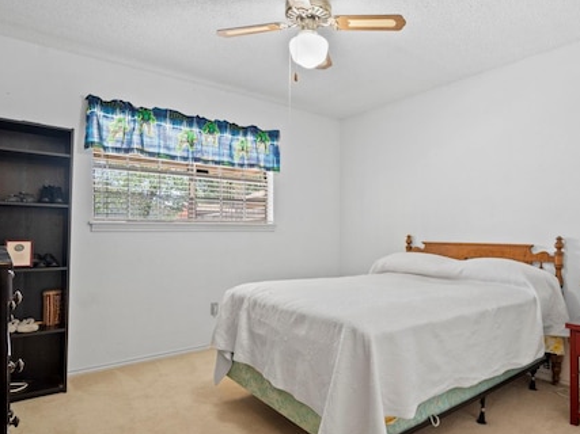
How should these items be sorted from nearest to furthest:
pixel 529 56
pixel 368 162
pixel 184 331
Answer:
pixel 529 56 → pixel 184 331 → pixel 368 162

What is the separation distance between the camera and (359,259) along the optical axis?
181 inches

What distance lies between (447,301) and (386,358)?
67 cm

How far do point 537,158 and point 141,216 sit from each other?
3.39 meters

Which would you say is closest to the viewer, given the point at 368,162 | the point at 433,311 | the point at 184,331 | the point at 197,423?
the point at 433,311

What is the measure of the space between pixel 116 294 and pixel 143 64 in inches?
77.6

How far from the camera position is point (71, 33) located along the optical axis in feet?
10.2

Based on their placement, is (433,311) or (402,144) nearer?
(433,311)

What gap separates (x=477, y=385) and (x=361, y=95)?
9.90ft

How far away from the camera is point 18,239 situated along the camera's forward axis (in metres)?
3.16

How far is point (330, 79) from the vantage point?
3707mm

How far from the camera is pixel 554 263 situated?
2730 mm

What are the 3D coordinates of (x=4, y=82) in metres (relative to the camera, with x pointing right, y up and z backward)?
(-2.04, 0.97, -3.21)

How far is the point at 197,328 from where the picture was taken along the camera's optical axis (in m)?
3.84

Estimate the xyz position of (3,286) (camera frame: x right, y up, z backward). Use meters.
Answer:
(-0.74, -0.19, -1.12)

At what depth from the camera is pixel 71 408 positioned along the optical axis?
8.68 feet

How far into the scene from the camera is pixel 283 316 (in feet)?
6.91

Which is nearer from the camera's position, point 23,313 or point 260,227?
point 23,313

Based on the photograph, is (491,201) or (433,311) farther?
(491,201)

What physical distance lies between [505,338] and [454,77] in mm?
2454

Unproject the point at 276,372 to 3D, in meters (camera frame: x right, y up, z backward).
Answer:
(-0.06, -0.83, -2.07)

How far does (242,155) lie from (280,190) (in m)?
0.59

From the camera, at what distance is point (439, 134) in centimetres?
375
